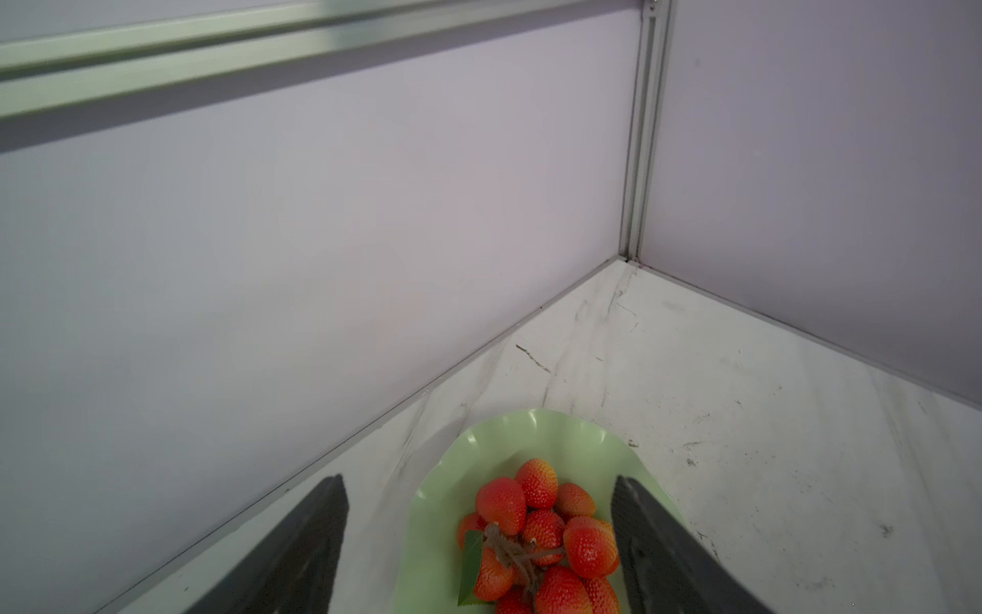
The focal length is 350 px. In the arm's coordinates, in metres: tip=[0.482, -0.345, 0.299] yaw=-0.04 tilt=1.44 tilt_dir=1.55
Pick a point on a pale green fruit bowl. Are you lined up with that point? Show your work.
Pale green fruit bowl: at (531, 430)
Where the gripper would land if lowered straight down: below the picture
Offset right in the picture ≈ 0.020 m
Offset up in the picture ≈ 0.176 m
Picture right, in the arm's axes = (cos(yaw), sin(yaw)) = (cos(-0.04), sin(-0.04)) = (0.999, -0.040)
Picture up, in the arm's axes = (-sin(yaw), cos(yaw)) = (0.040, 0.999)
Move = offset right * picture right + offset up * picture up = 0.020 * (0.999, -0.040) + 0.176 * (0.040, 0.999) = (0.027, 0.175) m
Target = tip + move = (0.482, -0.345) + (0.027, 0.175) = (0.509, -0.170) m
Length of the move = sqrt(0.027^2 + 0.175^2) = 0.177 m
Lined up (within 0.02 m)? 0.177 >= 0.02, so no
